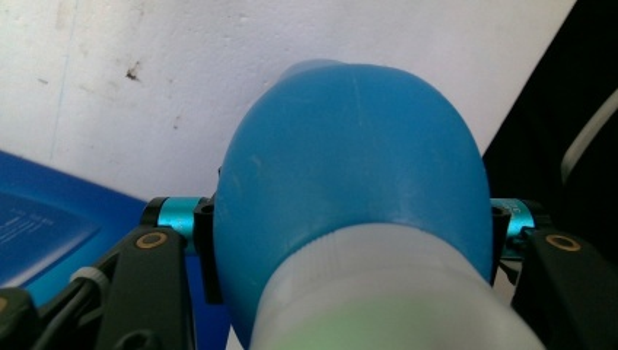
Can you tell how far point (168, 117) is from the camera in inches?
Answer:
The camera is separated from point (168, 117) by 8.7 inches.
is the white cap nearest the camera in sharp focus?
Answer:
No, it's blurry.
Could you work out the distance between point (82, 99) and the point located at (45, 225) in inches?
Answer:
The straight-line distance between point (82, 99) and the point located at (45, 225) is 3.5 inches.
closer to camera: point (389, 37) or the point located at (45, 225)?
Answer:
Of point (389, 37) and the point located at (45, 225), the lower depth value goes to the point located at (45, 225).
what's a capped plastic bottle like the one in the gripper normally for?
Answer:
It's normally used to store and dispense a liquid.
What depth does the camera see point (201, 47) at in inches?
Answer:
From the look of it, point (201, 47) is 8.2 inches from the camera.
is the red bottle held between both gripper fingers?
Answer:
The bottle is blue, not red.
